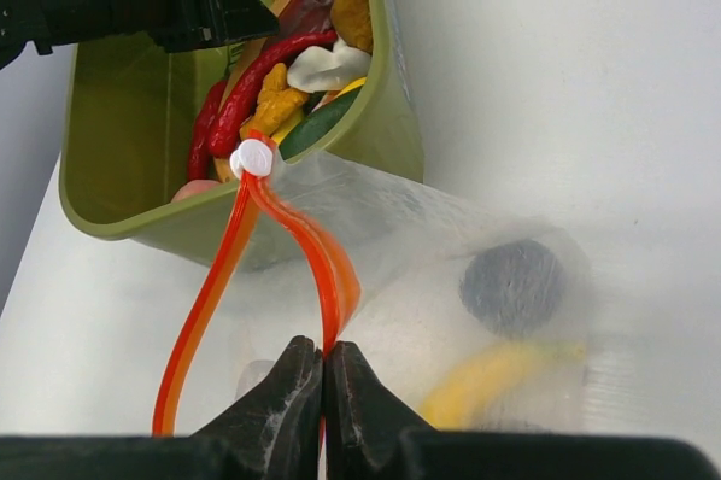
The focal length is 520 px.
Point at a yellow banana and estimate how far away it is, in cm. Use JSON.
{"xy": [500, 367], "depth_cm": 37.7}
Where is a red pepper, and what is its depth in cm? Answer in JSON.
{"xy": [235, 111], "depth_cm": 47.6}
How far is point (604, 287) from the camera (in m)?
0.37
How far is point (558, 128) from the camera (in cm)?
42.0
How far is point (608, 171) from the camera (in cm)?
39.4
